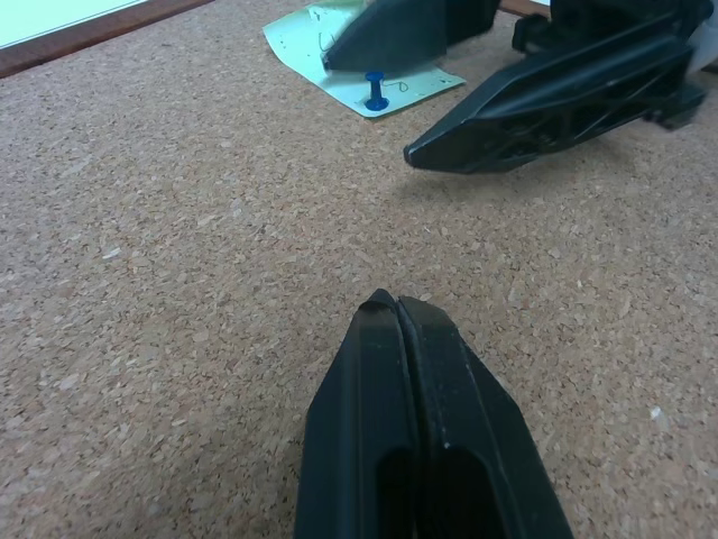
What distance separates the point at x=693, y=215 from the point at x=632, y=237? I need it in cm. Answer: 2.7 cm
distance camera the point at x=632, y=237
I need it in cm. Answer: 13.0 cm
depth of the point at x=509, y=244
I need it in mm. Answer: 125 mm
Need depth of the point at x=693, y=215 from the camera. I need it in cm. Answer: 13.8 cm
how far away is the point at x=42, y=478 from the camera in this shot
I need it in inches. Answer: 3.2 in
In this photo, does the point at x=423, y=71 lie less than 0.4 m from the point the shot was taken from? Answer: yes
